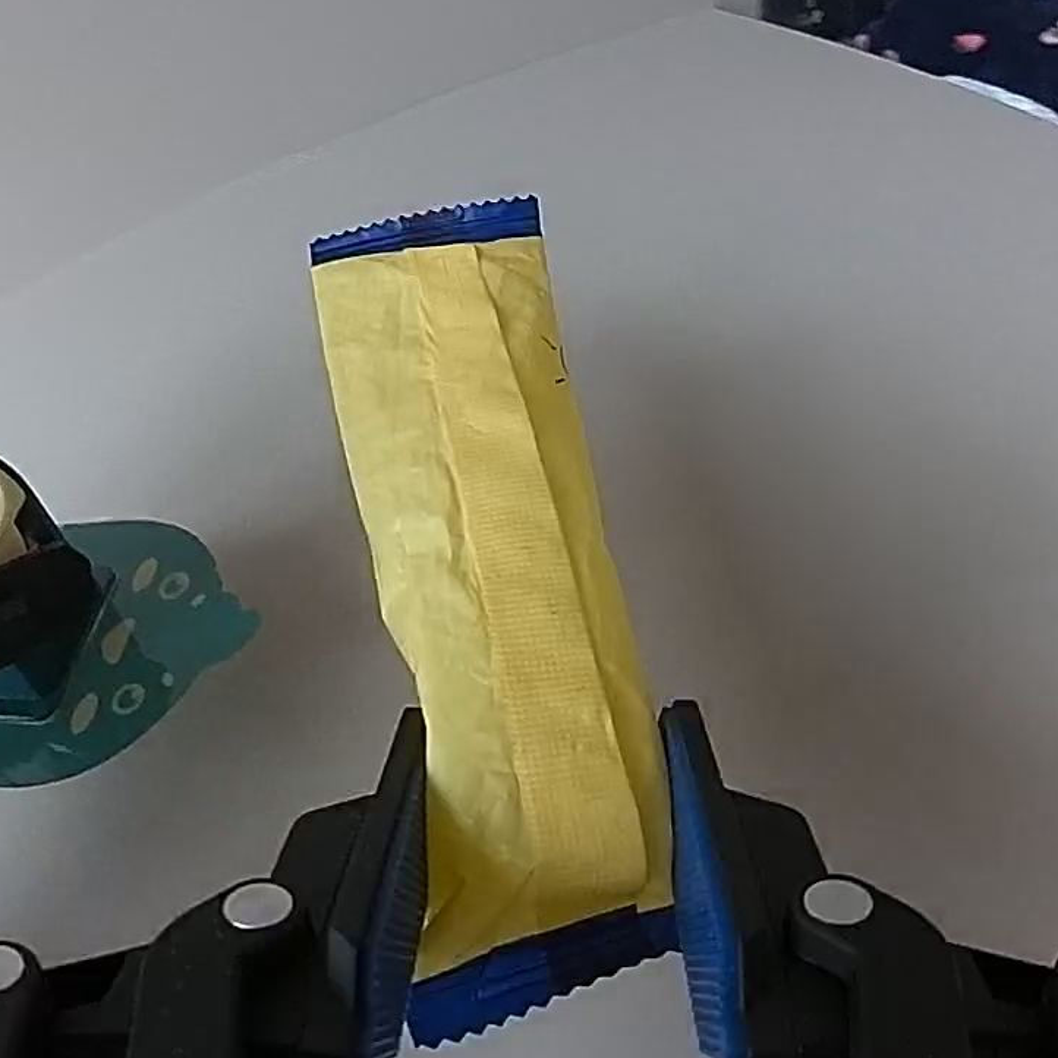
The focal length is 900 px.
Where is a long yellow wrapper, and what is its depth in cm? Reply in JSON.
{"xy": [501, 605], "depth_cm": 11.9}
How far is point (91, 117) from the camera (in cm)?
36.9
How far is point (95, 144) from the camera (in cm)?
37.8
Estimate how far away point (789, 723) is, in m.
0.184
